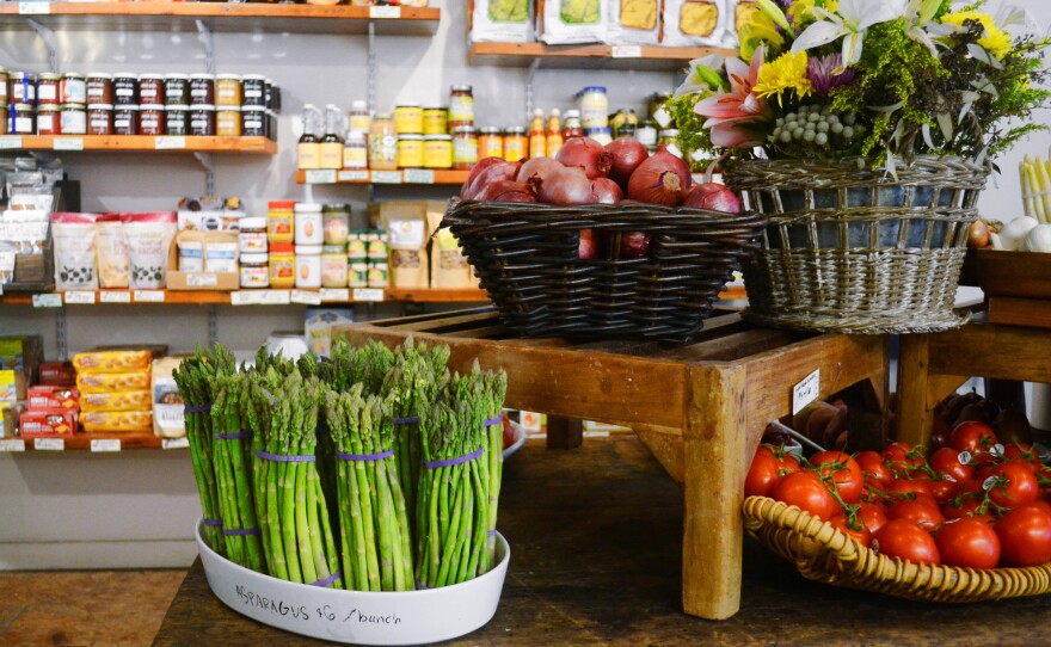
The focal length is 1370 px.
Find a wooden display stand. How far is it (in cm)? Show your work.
Position in the image: (663, 408)
Edges: (338, 327), (878, 399)
Size in pixels = √((878 - 338)² + (399 - 327)²) = 545 px
Physical size ≈ 55.9 cm
Distance = focal length × physical size / size in pixels = 1370 × 55.9 / 545 = 140.5 cm
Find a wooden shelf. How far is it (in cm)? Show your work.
Position in the image: (587, 55)
Edges: (467, 53), (732, 53)
Size in pixels = 732 - 467 = 265 px
Physical size ≈ 60.5 cm
Distance = focal length × physical size / size in pixels = 1370 × 60.5 / 265 = 312.8 cm
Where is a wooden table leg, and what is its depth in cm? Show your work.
Position in the image: (713, 491)
Edges: (711, 617), (715, 369)
Size in pixels = √((715 - 711)² + (617 - 369)²) = 248 px
Physical size ≈ 24.8 cm
Distance = focal length × physical size / size in pixels = 1370 × 24.8 / 248 = 137.0 cm
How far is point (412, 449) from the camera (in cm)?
134.0
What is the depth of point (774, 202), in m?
1.577
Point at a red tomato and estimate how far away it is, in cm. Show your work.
Position in the image: (969, 544)
Edges: (934, 537), (999, 550)
Size in pixels = √((999 - 934)² + (550 - 537)²) = 66 px
Physical size ≈ 6.8 cm
Distance = focal length × physical size / size in pixels = 1370 × 6.8 / 66 = 141.2 cm
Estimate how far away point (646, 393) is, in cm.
139.4
